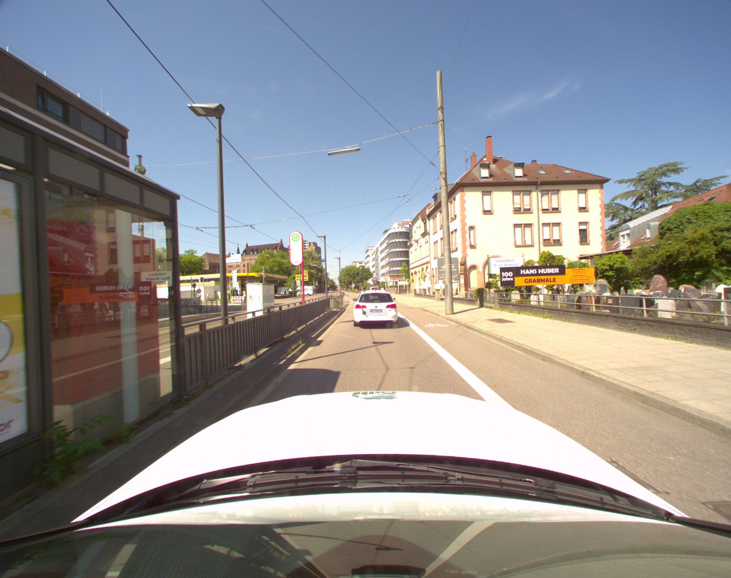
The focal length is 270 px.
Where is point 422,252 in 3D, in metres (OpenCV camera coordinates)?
(8.46, -5.68, 44.98)

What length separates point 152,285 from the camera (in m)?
3.15

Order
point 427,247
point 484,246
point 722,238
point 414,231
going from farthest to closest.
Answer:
point 414,231
point 427,247
point 484,246
point 722,238

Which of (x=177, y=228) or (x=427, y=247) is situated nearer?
(x=177, y=228)

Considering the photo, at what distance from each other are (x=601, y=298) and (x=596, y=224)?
25127 millimetres

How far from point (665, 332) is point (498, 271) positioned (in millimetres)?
9101

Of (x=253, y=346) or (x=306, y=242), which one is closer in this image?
(x=253, y=346)

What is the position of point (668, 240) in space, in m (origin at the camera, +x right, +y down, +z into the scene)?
(15.74, -2.42, 14.47)

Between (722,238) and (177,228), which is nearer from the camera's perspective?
(177,228)

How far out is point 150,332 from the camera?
306cm

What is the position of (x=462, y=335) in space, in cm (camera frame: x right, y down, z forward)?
(277, 144, 821)

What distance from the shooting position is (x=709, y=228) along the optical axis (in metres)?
13.0

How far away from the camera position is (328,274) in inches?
688

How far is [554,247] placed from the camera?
2819 centimetres

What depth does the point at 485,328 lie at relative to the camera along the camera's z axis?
8887 mm

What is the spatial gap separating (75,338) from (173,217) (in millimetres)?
1678

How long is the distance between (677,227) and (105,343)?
2303cm

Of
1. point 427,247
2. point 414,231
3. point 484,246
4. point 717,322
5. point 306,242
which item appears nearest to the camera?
point 717,322

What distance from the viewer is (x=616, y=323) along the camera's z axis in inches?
290

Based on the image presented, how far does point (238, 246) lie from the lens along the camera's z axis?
17.9ft

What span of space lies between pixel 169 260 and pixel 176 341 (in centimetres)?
101

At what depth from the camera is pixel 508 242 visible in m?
28.0

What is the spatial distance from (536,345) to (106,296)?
293 inches
